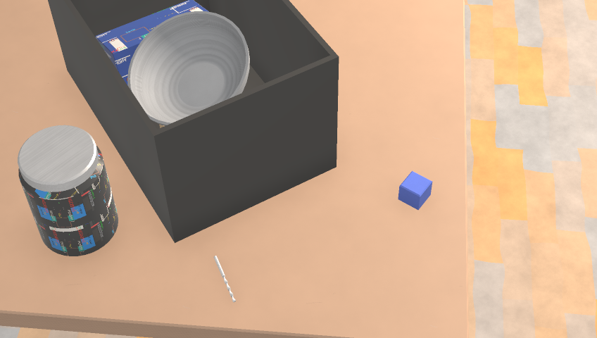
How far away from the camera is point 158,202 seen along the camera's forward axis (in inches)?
40.21

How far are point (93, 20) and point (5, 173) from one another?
209 mm

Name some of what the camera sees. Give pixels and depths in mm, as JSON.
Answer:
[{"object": "bowl", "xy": [189, 65], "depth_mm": 1097}, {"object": "jar", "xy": [67, 190], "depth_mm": 946}]

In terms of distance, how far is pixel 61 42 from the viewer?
115.3cm

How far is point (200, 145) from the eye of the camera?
0.949 metres

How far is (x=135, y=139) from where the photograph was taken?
0.991 meters

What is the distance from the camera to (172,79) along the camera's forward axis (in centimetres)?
109.5

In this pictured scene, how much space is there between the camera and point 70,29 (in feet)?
3.483

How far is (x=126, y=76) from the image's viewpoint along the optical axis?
43.51 inches

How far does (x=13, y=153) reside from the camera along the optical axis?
3.669 feet

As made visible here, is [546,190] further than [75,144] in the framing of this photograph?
Yes

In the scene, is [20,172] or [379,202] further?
[379,202]

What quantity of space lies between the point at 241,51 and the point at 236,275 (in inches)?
9.52

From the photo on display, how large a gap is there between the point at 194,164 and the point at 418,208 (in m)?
0.252

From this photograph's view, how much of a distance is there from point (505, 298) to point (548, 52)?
71.8cm

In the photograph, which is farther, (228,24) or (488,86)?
(488,86)

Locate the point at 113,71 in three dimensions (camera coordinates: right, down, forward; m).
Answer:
(-0.180, -0.095, 0.959)

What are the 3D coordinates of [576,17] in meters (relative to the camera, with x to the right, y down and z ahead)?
(0.693, -0.378, 2.460)
